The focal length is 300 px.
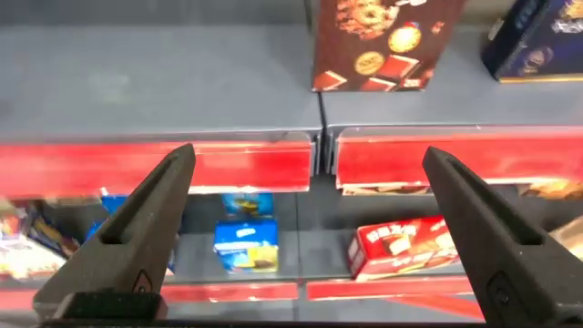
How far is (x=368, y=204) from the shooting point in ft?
2.045

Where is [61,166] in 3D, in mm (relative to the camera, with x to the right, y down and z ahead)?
(-166, 2, 214)

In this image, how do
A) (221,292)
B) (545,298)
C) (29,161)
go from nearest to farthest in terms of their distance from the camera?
1. (545,298)
2. (29,161)
3. (221,292)

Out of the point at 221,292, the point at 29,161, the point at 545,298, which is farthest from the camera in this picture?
the point at 221,292

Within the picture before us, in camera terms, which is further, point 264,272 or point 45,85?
point 264,272

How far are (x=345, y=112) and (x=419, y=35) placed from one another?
0.068 m

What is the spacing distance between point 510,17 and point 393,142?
0.423 feet

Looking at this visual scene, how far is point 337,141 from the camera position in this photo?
8.08 inches

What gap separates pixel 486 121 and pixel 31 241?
23.55 inches

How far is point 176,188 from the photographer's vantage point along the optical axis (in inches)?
3.92

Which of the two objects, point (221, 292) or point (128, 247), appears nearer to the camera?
point (128, 247)

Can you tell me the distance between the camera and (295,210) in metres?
0.618

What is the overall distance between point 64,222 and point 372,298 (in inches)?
22.82

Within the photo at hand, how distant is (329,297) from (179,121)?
0.452 meters

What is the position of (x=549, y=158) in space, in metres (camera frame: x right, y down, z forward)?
(0.194, -0.003, 0.220)

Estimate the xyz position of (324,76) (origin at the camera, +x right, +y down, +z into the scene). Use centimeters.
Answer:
(2.5, -6.3, 21.5)

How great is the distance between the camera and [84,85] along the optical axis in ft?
0.792

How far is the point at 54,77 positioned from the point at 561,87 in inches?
16.12

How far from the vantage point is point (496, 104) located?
22.0cm

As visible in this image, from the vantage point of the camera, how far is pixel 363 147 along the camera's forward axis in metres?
0.207

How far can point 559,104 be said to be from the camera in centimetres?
21.8

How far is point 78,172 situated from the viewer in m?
0.219
